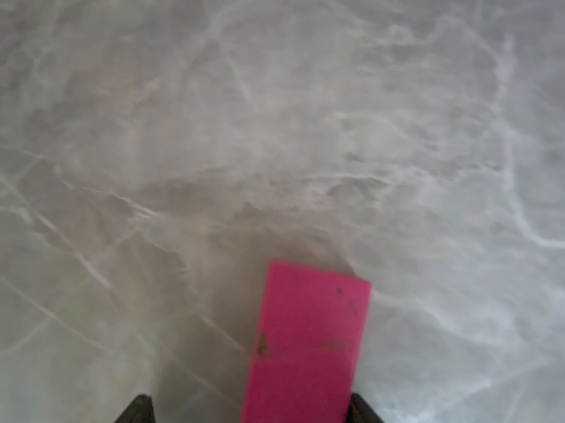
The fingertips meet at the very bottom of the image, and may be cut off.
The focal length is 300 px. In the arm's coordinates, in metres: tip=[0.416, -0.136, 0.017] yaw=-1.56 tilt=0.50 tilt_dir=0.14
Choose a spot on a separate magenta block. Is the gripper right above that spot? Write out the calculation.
Separate magenta block: pixel (303, 378)
Spot straight below the gripper: (245, 414)
Offset right in the image ≈ 0.017 m
Offset up in the image ≈ 0.014 m
Image right, in the arm's axes = (cos(yaw), sin(yaw)) = (cos(-1.56), sin(-1.56)) = (0.011, -1.000)
Image up, in the arm's axes = (-sin(yaw), cos(yaw)) = (1.000, 0.011)
Move = offset right × image right + offset up × image up = 0.017 × (0.011, -1.000) + 0.014 × (1.000, 0.011) = (0.014, -0.017) m
Goal = tip + move = (0.416, -0.136) + (0.014, -0.017) = (0.430, -0.153) m
Length of the move = √(0.014² + (-0.017)²) = 0.022 m
Lined up (within 0.02 m)? 0.022 ≥ 0.02, so no
